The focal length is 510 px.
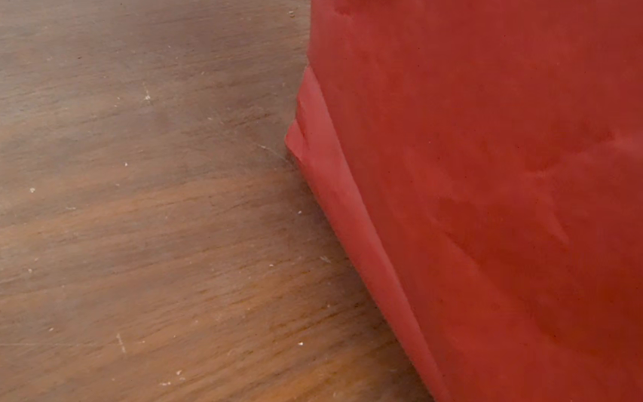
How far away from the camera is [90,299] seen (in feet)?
0.64

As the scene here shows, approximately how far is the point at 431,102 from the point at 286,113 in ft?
0.53

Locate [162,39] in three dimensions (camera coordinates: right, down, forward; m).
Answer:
(-0.102, -0.093, 0.330)

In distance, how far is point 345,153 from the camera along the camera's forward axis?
0.20 meters

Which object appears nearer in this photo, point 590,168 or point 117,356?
point 590,168

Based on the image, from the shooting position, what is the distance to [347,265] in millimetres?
233

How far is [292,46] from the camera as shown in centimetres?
34.9

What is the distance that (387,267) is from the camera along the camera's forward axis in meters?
0.19

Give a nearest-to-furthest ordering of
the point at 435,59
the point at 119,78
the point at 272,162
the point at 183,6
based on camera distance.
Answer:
the point at 435,59
the point at 272,162
the point at 119,78
the point at 183,6

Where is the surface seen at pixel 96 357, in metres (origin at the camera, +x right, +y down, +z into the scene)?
(-0.086, 0.056, 0.178)

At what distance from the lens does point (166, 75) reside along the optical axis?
0.31 meters

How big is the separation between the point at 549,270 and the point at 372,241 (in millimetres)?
75

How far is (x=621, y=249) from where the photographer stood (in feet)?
0.36

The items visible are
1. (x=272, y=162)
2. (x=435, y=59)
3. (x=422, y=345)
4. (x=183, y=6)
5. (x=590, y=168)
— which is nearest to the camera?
(x=590, y=168)

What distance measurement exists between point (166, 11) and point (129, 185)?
0.512 ft

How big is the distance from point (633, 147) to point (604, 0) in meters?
0.03

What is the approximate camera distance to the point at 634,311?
0.365 feet

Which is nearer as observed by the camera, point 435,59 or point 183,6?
point 435,59

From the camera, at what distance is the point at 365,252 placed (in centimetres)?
19.8

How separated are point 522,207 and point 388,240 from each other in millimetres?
60

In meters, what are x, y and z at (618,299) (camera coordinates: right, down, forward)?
(0.061, 0.020, 0.113)

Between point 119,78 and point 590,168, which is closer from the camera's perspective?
point 590,168

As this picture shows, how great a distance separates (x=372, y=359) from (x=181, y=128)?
0.512ft
